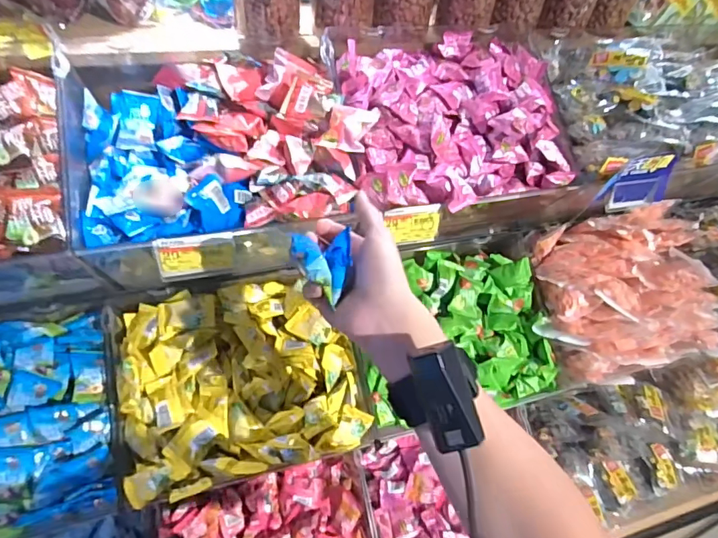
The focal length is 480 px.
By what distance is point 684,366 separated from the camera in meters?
0.882

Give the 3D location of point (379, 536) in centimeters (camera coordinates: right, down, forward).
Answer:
(3.3, 42.1, 76.3)

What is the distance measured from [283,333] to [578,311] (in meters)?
0.428

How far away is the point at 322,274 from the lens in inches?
14.81

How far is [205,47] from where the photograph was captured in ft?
2.024

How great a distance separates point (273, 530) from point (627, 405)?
2.062ft

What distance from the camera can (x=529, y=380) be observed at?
0.691m

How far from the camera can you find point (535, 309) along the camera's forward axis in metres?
0.725

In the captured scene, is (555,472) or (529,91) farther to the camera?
(529,91)

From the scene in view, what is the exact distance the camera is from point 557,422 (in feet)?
2.678

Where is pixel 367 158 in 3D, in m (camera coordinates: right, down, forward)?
(0.011, -0.131, 0.561)

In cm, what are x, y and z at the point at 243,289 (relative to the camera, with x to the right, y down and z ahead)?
(-15.3, 2.6, 64.5)

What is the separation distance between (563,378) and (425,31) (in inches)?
21.45

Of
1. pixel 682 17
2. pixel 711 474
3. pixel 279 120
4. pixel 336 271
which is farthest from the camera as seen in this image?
pixel 711 474

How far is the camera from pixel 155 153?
584 millimetres

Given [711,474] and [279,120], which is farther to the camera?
[711,474]

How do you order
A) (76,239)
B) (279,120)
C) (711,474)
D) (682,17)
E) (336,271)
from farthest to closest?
(711,474), (682,17), (279,120), (76,239), (336,271)

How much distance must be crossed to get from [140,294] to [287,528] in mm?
430

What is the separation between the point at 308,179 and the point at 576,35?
509 mm

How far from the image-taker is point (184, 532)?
752 millimetres

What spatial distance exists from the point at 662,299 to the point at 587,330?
0.136 metres

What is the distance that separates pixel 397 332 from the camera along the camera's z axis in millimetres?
360

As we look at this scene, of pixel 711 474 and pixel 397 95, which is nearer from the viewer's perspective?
pixel 397 95
